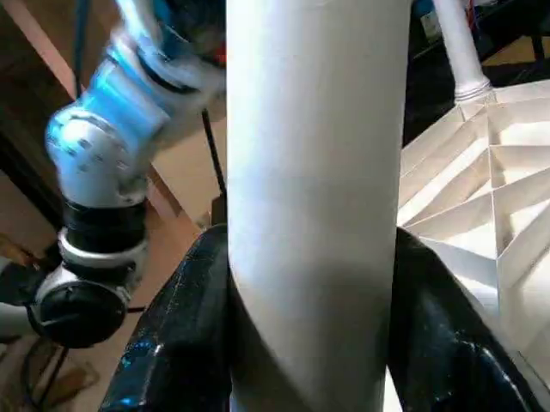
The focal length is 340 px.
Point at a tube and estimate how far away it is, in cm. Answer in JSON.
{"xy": [315, 69], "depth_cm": 6.0}
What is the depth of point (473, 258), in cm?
28.7
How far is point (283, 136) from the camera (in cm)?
6.4
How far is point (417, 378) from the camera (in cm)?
6.9
